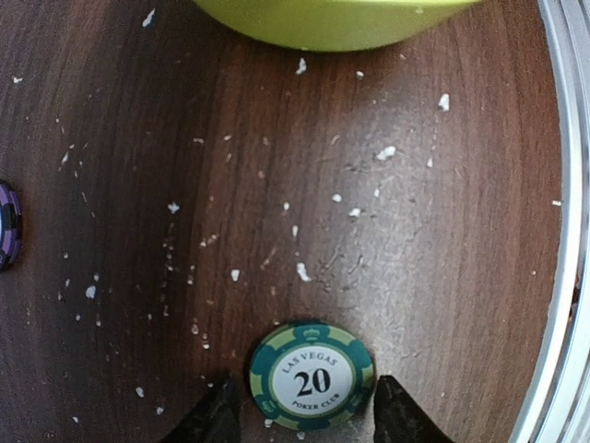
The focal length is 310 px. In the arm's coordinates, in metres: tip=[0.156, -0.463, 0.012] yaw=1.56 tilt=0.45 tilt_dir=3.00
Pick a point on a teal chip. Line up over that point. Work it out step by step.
Teal chip: at (312, 371)
Going straight down, the gripper lands at: (306, 391)
Gap right in the image: about 0.002 m
Gap up in the image: about 0.009 m
Image right, in the arm's axes = (cos(yaw), sin(yaw)) = (cos(1.56), sin(1.56)) = (0.011, 1.000)
Image up, in the arm's axes = (-sin(yaw), cos(yaw)) = (-1.000, 0.011)
Move = gap right * image right + gap up * image up = 0.002 * (0.011, 1.000) + 0.009 * (-1.000, 0.011) = (-0.009, 0.002) m
Goal = tip + move = (0.156, -0.463) + (-0.009, 0.002) = (0.147, -0.461) m
Distance to move = sqrt((-0.009)^2 + 0.002^2) = 0.009 m
Lined up before the move (within 0.02 m)? 0.009 < 0.02, so yes
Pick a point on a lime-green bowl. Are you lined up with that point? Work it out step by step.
Lime-green bowl: at (314, 25)
Going straight down, the gripper lands at: (306, 391)
Gap right in the image: about -0.001 m
Gap up in the image: about 0.100 m
Image right, in the arm's axes = (cos(yaw), sin(yaw)) = (cos(1.56), sin(1.56)) = (0.011, 1.000)
Image up, in the arm's axes = (-sin(yaw), cos(yaw)) = (-1.000, 0.011)
Move = gap right * image right + gap up * image up = -0.001 * (0.011, 1.000) + 0.100 * (-1.000, 0.011) = (-0.100, 0.000) m
Goal = tip + move = (0.156, -0.463) + (-0.100, 0.000) = (0.056, -0.463) m
Distance to move = sqrt((-0.100)^2 + 0.000^2) = 0.100 m
Lined up (within 0.02 m)? 0.100 >= 0.02, so no
